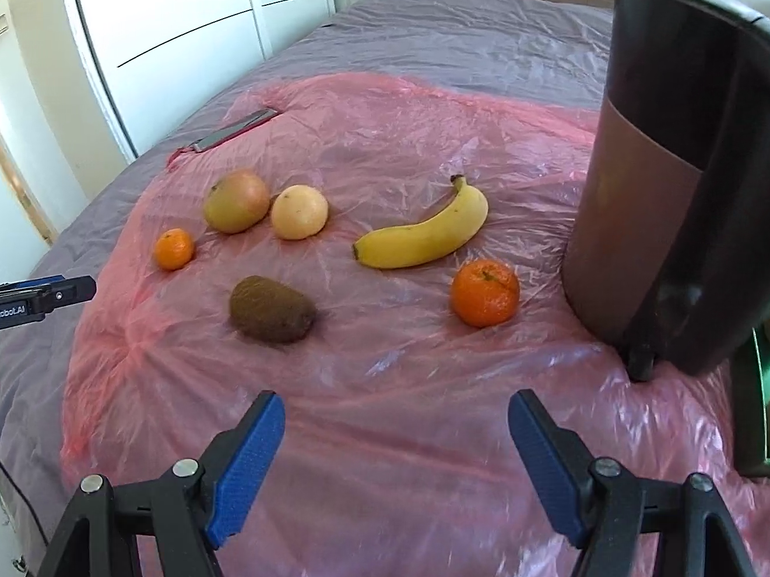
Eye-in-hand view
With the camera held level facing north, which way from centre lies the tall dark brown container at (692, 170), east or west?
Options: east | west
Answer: east
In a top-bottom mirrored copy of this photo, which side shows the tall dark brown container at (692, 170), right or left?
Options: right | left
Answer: right
